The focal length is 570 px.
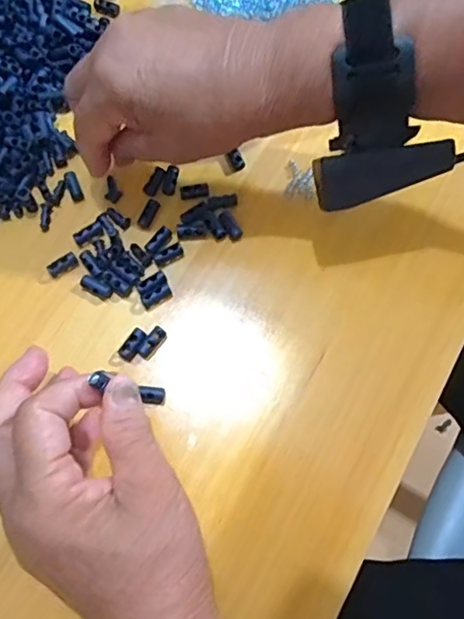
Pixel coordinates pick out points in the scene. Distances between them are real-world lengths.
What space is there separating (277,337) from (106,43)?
0.583ft

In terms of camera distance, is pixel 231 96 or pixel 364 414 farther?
pixel 364 414

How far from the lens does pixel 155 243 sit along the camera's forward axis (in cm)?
34.2

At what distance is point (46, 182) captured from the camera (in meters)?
0.36

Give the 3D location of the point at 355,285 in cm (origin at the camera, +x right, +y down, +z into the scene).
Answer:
(7.3, -1.4, 33.3)

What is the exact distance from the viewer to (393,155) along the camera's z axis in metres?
0.29

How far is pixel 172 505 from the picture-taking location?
23.8 centimetres

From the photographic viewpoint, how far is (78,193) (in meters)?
0.36

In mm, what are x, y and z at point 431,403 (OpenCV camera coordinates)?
(113, 53, 320)

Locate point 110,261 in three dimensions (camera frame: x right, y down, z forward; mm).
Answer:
(-72, -28, 338)

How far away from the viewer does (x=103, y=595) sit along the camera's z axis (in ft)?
0.75

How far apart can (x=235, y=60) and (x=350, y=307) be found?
0.488ft

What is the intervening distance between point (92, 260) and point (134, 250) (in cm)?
2.5

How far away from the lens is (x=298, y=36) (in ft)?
0.89

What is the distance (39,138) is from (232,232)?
141mm

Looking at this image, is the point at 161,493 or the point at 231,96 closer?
the point at 161,493

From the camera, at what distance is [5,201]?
0.35 metres

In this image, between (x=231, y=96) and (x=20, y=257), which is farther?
(x=20, y=257)

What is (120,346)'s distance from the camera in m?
0.33

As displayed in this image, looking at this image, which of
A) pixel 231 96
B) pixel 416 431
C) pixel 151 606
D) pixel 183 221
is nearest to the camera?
pixel 151 606

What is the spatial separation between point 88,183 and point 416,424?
0.817 ft

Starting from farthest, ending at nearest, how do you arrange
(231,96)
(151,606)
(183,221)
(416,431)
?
(183,221) → (416,431) → (231,96) → (151,606)

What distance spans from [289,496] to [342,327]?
0.10 meters
